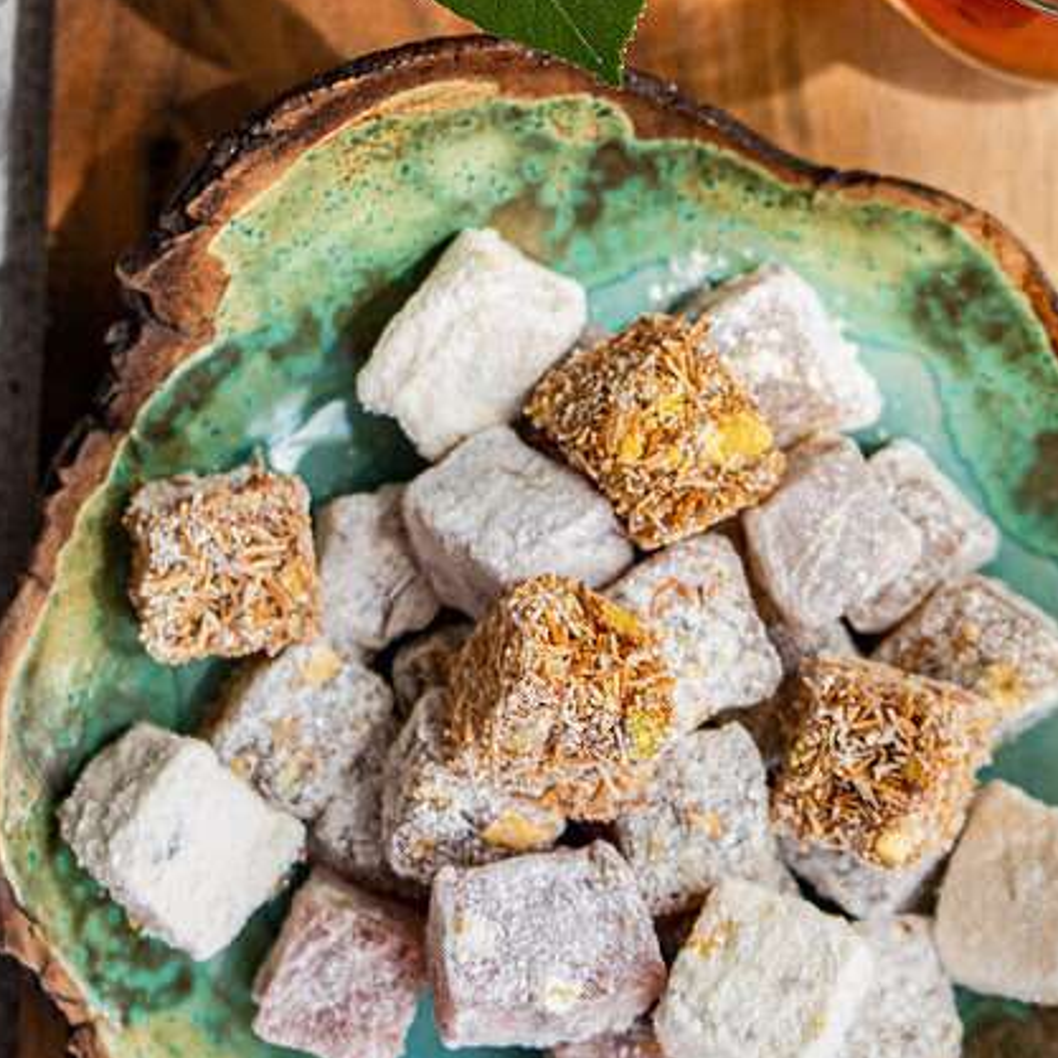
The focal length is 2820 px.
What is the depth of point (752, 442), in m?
0.371
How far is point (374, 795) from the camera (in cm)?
38.1
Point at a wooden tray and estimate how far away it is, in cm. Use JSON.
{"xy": [830, 79], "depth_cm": 41.3}
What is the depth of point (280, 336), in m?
0.384
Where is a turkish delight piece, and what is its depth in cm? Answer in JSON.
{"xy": [658, 430], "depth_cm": 36.7}
